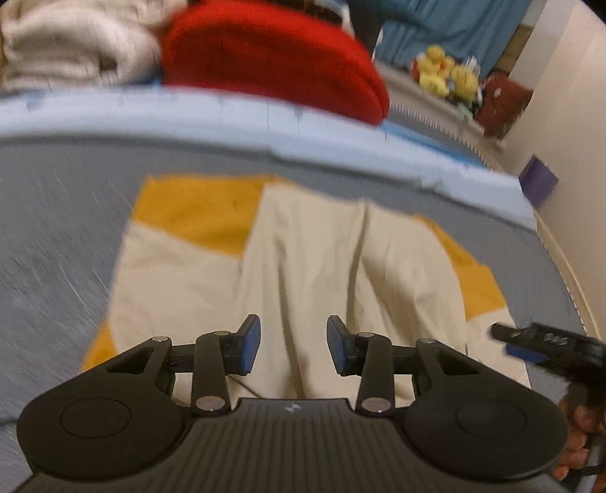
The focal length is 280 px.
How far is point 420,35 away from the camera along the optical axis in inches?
48.95

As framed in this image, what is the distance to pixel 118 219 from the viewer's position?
0.967 ft

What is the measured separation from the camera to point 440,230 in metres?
0.481

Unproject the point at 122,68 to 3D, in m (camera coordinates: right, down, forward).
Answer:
(-0.378, -0.401, 0.423)

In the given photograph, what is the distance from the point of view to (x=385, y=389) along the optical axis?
6.5 centimetres

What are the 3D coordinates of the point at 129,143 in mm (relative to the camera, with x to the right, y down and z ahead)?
(-288, -188, 396)

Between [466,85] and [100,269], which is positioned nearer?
[100,269]

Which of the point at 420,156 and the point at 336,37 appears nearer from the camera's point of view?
the point at 336,37

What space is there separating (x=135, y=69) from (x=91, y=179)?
33.2cm

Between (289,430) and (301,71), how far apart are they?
0.638 metres

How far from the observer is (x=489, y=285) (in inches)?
17.07

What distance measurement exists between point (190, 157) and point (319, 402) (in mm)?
441

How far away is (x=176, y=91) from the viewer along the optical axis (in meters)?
0.477

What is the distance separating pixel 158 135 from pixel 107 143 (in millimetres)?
96

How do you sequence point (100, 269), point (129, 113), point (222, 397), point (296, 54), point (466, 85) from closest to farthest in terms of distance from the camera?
point (222, 397), point (100, 269), point (129, 113), point (296, 54), point (466, 85)

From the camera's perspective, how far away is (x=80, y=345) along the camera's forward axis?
19.1 cm

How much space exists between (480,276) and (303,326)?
38.0 centimetres

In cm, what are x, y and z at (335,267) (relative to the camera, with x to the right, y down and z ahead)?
(4.6, 1.8, 32.3)

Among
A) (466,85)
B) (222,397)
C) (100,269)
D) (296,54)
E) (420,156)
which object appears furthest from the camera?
(466,85)

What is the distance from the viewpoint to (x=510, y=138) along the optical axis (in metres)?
1.073

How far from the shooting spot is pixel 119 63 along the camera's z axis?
1.357 ft

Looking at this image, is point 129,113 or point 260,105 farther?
point 260,105

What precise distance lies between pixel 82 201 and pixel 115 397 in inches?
13.92
